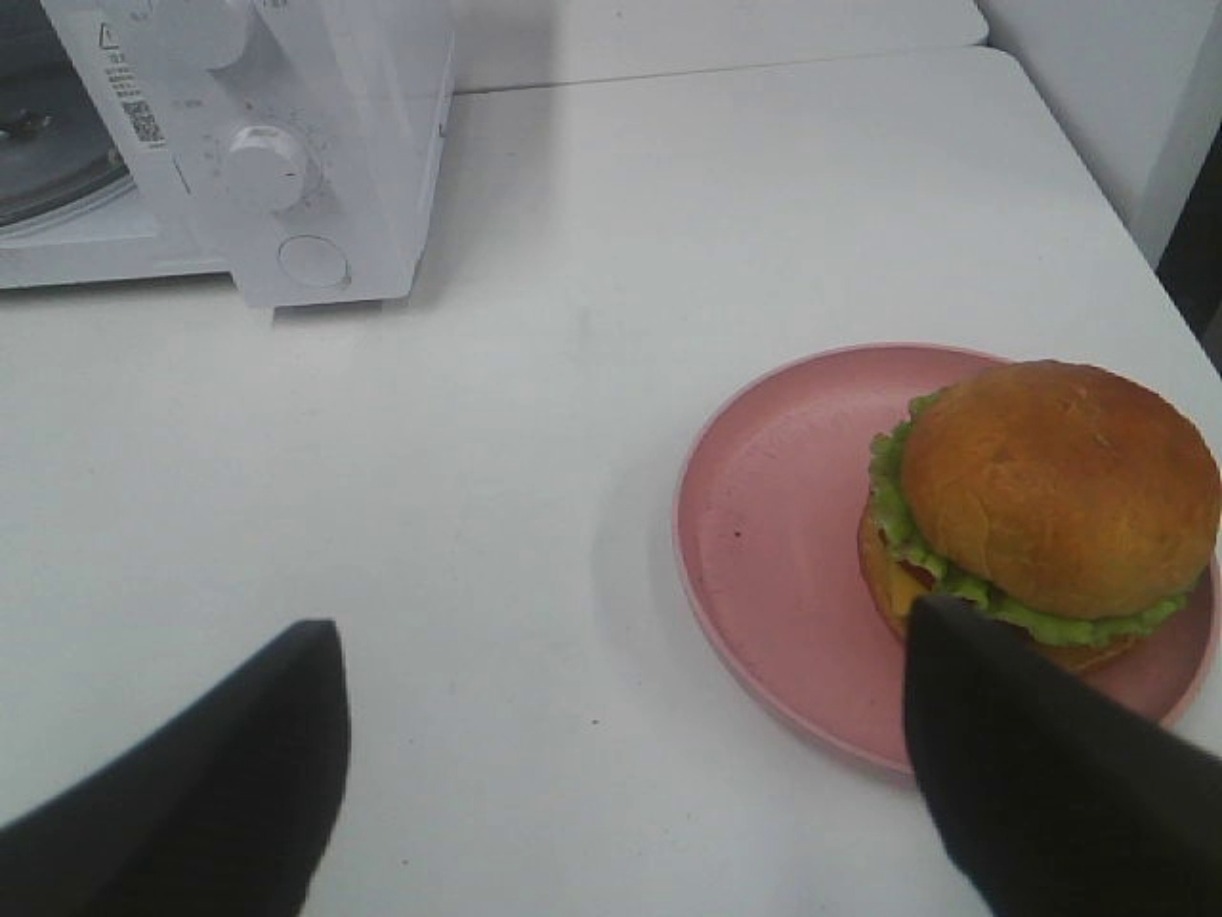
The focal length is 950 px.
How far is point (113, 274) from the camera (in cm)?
53.5
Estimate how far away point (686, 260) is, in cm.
55.8
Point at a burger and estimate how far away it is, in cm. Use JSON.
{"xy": [1045, 491], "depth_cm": 31.0}
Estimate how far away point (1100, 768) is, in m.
0.081
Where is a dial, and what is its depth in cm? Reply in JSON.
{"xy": [270, 170], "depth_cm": 44.9}
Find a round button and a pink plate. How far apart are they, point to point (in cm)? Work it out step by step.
Round button: pixel (312, 258), depth ≈ 50.9 cm
Pink plate: pixel (770, 497), depth ≈ 43.1 cm
Offset in the image plane ≈ 26.1 cm
Depth offset = 50.9 − 43.1 = 7.8 cm
Distance = √(offset in the image plane² + depth offset²) = √(26.1² + 7.8²) = 27.2 cm
